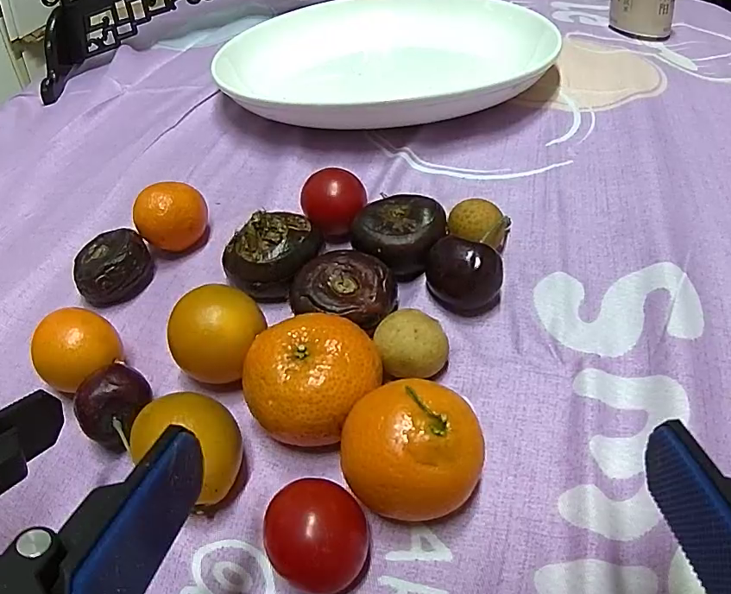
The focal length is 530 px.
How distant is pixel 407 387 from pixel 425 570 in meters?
0.06

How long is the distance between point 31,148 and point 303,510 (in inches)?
16.67

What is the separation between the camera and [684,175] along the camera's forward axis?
24.5cm

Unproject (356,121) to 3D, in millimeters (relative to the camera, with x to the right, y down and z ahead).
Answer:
(-6, -96, 281)

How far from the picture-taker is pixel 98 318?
196 millimetres

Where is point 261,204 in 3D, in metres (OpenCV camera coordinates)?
(-0.055, -0.048, 0.275)

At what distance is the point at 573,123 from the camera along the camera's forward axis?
29.9cm

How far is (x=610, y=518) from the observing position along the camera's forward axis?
137 mm

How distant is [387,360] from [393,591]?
76 millimetres

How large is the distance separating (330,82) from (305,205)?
17.5cm

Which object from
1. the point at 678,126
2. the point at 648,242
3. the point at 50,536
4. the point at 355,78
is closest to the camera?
the point at 50,536

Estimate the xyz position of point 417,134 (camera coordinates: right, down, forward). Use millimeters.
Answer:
(30, -97, 305)

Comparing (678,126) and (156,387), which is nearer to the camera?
(156,387)

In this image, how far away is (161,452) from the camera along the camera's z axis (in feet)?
0.33

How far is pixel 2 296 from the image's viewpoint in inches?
9.83

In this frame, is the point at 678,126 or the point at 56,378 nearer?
the point at 56,378

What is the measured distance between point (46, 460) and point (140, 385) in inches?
2.28

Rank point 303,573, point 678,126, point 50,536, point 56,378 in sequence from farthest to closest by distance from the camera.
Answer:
1. point 678,126
2. point 56,378
3. point 303,573
4. point 50,536

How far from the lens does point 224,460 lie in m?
0.15

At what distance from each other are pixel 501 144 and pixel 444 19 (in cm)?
20.7

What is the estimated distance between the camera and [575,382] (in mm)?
174

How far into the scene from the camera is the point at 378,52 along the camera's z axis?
406mm

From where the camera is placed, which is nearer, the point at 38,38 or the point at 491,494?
the point at 491,494
